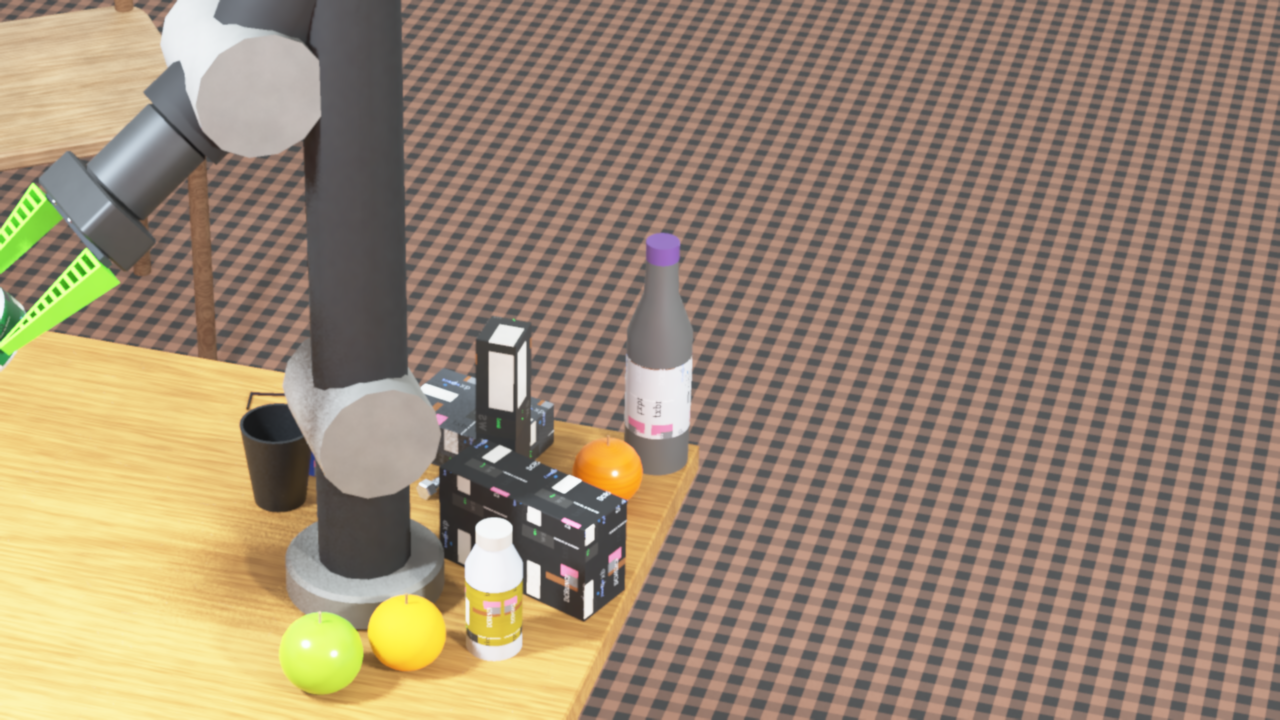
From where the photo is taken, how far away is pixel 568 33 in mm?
5621

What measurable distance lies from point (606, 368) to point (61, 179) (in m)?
2.286

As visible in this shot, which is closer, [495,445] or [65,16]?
[495,445]

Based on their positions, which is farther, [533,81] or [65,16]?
[533,81]

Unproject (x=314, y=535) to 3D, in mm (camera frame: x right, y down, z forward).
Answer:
(-284, 153, 2648)

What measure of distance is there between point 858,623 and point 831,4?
196.4 cm

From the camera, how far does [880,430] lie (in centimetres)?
449.4

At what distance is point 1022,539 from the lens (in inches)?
167.86

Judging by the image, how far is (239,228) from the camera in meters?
4.964

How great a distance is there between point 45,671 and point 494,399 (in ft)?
1.485

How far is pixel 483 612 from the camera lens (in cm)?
253.4

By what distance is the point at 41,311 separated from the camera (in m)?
2.342

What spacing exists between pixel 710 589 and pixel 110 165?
1916 mm

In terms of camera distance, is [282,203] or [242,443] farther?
[282,203]

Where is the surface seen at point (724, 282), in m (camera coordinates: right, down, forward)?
(0.135, -0.124, 4.854)

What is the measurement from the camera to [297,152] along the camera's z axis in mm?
5194

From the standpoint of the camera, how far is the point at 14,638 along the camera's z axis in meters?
2.569
